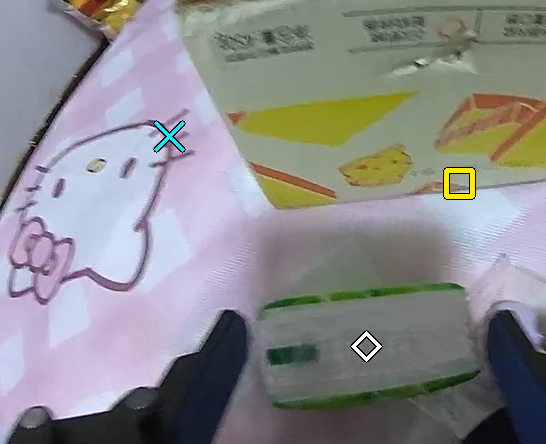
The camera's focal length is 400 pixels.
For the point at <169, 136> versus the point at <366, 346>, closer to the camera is the point at <366, 346>.
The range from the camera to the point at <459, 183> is 0.16m.
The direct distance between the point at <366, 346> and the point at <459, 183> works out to 0.10m.
